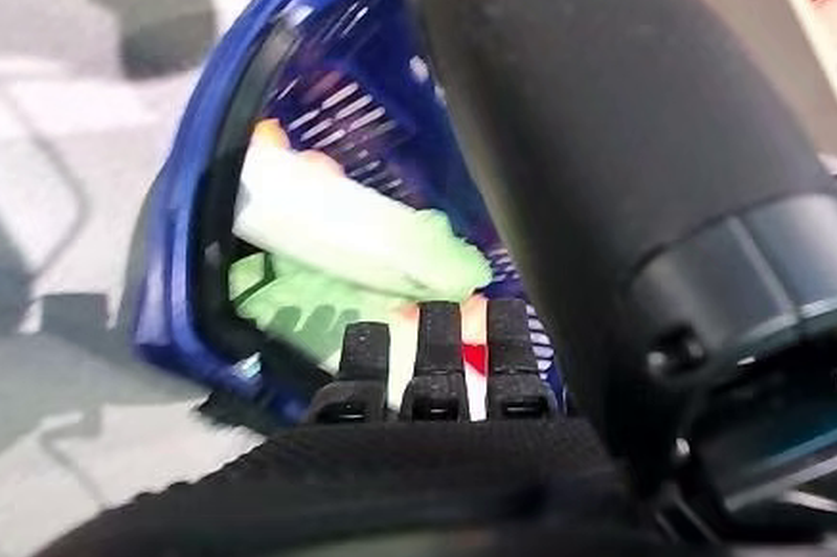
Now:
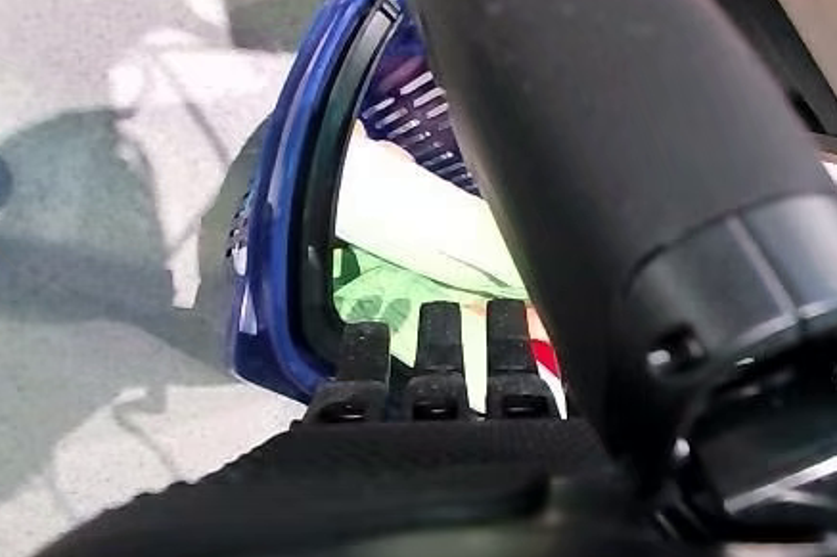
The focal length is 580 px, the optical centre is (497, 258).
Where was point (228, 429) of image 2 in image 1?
[157, 437]
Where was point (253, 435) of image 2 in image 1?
[183, 442]
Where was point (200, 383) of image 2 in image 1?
[126, 392]
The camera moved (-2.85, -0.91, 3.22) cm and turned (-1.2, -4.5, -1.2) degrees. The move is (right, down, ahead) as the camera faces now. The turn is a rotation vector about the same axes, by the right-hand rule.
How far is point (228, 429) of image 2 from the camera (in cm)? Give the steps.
In image 1: (157, 437)
Lens distortion: small
With the camera's turn undone = (157, 437) rotated by (1.2, 4.5, 1.2) degrees = (214, 410)
Parallax in y = 410 - 429 = -19 px
Pixels from centre = 410 - 258 = 152 px
Depth = (focal length * move down - pixels from centre * move ahead) / parallax = (580 * (-0.91) - 152 * 3.22) / (-19) = (-527.8 - 489.44) / (-19) = -1017.24 / (-19) = 53.5 cm
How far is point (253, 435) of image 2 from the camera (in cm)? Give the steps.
In image 1: (183, 442)
Lens distortion: small
With the camera's turn undone = (183, 442) rotated by (1.2, 4.5, 1.2) degrees = (238, 416)
Parallax in y = 416 - 435 = -19 px
Pixels from centre = 416 - 258 = 158 px
Depth = (focal length * move down - pixels from centre * move ahead) / parallax = (580 * (-0.91) - 158 * 3.22) / (-19) = (-527.8 - 508.76) / (-19) = -1036.56 / (-19) = 54.6 cm
